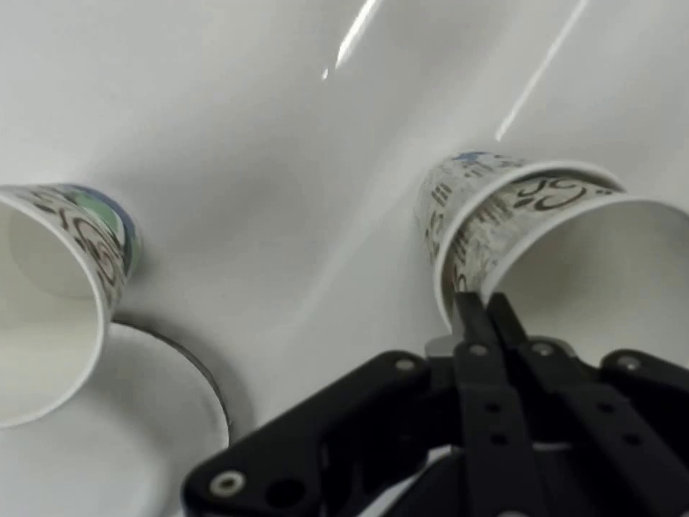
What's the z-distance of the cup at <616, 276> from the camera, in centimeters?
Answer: 20.5 cm, roughly.
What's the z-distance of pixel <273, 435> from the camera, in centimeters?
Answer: 9.8 cm, roughly.
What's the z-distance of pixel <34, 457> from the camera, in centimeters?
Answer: 27.8 cm, roughly.
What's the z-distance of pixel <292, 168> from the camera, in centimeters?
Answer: 29.8 cm, roughly.
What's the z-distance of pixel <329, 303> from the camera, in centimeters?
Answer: 32.2 cm, roughly.
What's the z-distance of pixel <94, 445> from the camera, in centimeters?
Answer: 27.7 cm, roughly.
